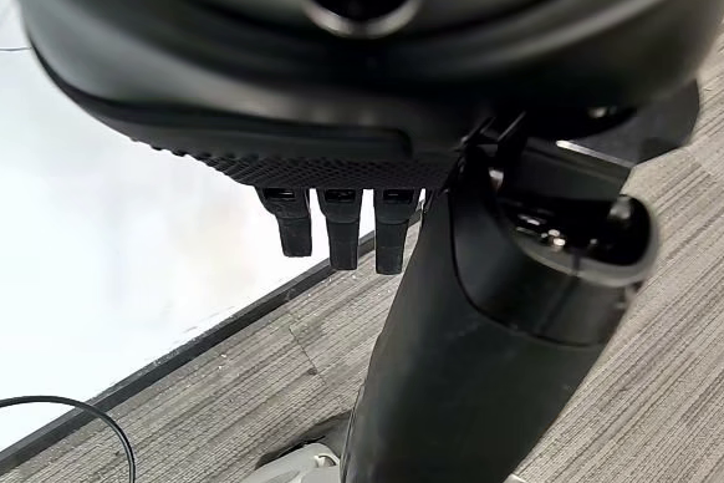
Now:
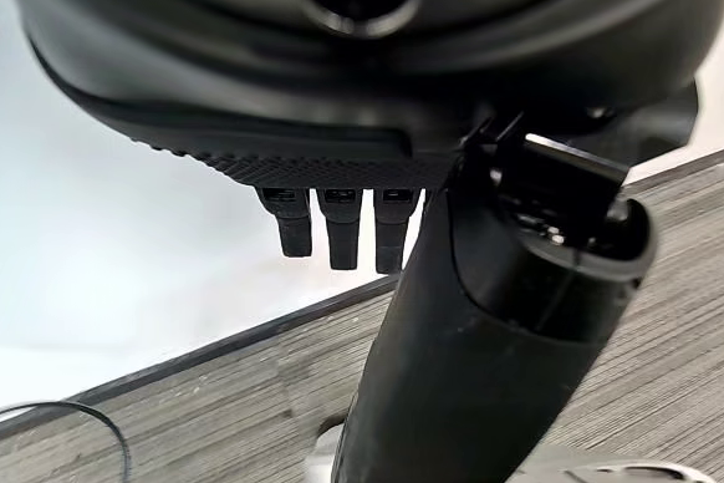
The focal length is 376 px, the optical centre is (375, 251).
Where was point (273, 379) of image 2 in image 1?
[289, 344]
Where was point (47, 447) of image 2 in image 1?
[81, 455]
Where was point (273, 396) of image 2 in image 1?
[292, 360]
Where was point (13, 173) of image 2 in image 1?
[54, 128]
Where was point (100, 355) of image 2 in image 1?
[124, 342]
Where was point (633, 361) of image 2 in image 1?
hidden
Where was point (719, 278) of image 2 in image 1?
[654, 180]
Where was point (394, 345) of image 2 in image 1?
on the gripper
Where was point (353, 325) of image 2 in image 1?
[354, 281]
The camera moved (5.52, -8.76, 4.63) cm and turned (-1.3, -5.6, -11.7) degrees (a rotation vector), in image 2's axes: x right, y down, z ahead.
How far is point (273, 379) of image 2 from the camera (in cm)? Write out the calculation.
Match in image 1: (289, 344)
Lens distortion: small
Without the rotation = (289, 344) rotated by (1.3, 5.6, 11.7) degrees = (311, 318)
Disparity in y = 318 - 379 = -61 px
Pixels from centre = 318 - 251 = 67 px
Depth = (focal length × move down - pixels from centre × move ahead) / disparity = (376 × (-8.76) - 67 × 4.63) / (-61) = (-3293.76 - 310.21) / (-61) = -3603.97 / (-61) = 59.1 cm
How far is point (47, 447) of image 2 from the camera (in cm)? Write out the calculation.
Match in image 1: (81, 455)
Lens distortion: small
Without the rotation = (81, 455) rotated by (1.3, 5.6, 11.7) degrees = (108, 375)
Disparity in y = 375 - 447 = -72 px
Pixels from centre = 375 - 251 = 124 px
Depth = (focal length × move down - pixels from centre × move ahead) / disparity = (376 × (-8.76) - 124 × 4.63) / (-72) = (-3293.76 - 574.12) / (-72) = -3867.88 / (-72) = 53.7 cm
